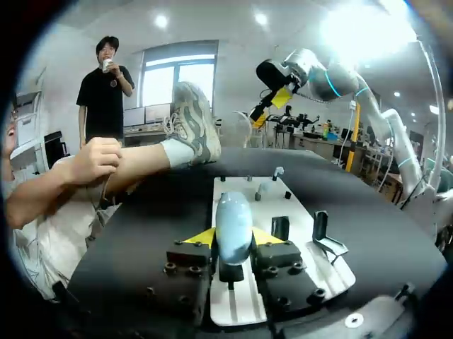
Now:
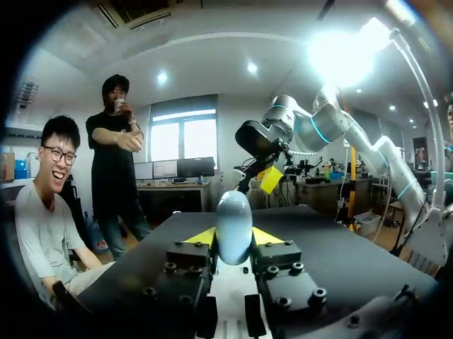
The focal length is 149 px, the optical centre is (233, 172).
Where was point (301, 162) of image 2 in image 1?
[300, 115]
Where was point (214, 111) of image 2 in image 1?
[213, 56]
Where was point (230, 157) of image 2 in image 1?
[227, 101]
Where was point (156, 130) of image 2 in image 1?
[149, 75]
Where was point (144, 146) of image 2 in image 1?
[136, 91]
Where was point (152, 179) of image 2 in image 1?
[144, 124]
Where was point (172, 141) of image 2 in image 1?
[165, 85]
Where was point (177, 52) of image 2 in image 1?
out of view
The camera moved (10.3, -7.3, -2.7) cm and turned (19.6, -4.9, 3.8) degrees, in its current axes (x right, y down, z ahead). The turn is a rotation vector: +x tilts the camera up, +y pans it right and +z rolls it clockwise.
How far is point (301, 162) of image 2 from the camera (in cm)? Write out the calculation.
Same point in image 1: (300, 115)
Lens distortion: too large to triangulate
Depth ≈ 180.2 cm
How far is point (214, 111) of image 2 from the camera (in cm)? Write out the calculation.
Same point in image 1: (213, 56)
Lens distortion: too large to triangulate
Depth ≈ 286.5 cm
